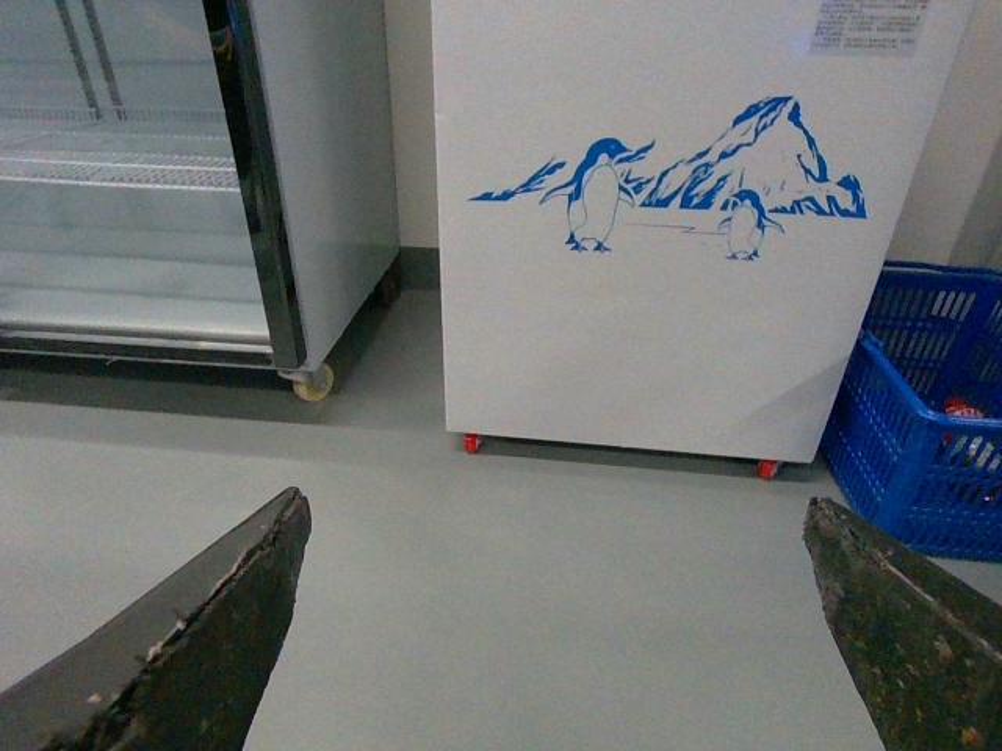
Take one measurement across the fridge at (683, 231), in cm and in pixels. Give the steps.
Physical size ≈ 50.5 cm
Edges: (440, 231), (891, 231)
Apparent size = 891 - 440 = 451 px
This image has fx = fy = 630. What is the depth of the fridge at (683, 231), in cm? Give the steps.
Depth = focal length × physical size / apparent size = 630 × 50.5 / 451 = 70.5 cm
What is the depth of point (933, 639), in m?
0.074
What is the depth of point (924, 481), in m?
0.729
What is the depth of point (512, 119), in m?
0.673
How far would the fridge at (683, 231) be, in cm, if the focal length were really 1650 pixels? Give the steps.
Depth = focal length × physical size / apparent size = 1650 × 50.5 / 451 = 184.8 cm
